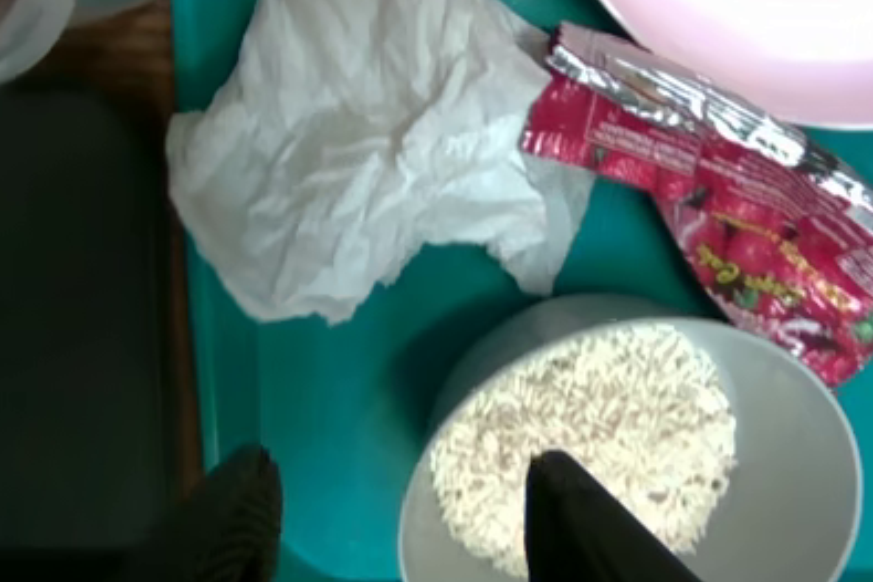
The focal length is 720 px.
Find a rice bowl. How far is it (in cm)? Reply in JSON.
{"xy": [801, 476], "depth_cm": 19.4}
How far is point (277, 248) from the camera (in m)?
0.162
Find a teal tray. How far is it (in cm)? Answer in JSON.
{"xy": [319, 388], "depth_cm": 21.8}
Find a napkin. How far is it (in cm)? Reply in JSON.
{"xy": [361, 136], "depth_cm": 15.8}
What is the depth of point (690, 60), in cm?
17.4
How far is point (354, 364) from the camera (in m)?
0.217
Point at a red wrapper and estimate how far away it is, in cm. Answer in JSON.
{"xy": [737, 213], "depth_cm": 18.8}
